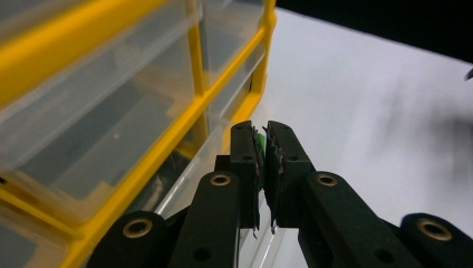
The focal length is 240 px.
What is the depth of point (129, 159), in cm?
14.3
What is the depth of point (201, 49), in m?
0.165
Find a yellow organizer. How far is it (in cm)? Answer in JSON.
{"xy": [118, 69], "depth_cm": 9.8}
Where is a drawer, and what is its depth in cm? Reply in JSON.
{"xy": [83, 126], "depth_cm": 10.3}
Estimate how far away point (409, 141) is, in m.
0.325
